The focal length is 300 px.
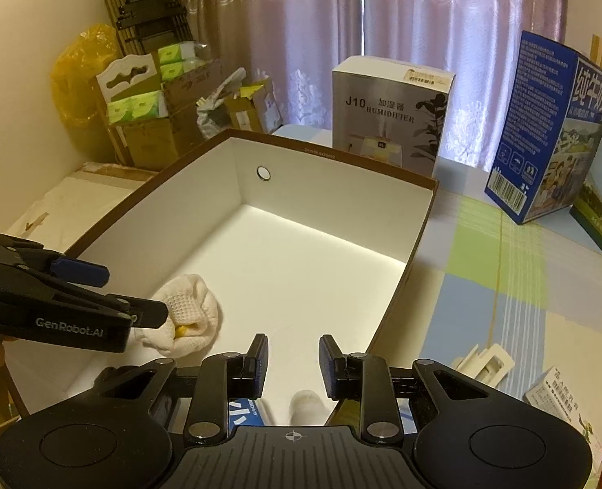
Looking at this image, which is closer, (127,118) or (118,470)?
(118,470)

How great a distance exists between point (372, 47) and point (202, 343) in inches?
52.89

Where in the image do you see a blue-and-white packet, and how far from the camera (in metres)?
(244,413), 0.197 metres

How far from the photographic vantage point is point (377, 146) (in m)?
0.347

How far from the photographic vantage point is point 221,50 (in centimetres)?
141.0

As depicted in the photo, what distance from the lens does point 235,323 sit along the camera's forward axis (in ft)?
0.949

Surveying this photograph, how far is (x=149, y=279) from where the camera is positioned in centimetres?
31.1

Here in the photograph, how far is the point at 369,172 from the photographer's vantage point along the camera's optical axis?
28.5cm

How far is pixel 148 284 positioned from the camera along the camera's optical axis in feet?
1.019

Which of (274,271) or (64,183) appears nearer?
(274,271)

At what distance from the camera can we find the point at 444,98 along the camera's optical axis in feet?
0.873

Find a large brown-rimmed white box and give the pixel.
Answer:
[416,240]

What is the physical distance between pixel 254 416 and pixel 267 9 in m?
1.610

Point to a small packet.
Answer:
(558, 390)

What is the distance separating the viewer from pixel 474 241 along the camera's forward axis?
36.0 cm

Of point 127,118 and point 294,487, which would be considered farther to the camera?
point 127,118

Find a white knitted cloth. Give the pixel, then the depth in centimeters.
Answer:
(189, 313), 25.2 centimeters

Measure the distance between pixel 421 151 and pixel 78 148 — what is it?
1.581 meters

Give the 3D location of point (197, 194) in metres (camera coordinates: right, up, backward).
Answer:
(-0.119, 0.059, -0.336)

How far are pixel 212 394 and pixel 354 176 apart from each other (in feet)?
0.862

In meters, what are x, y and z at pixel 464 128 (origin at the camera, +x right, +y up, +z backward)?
(0.736, 0.539, -1.170)

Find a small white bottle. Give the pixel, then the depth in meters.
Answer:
(304, 407), 0.227 meters
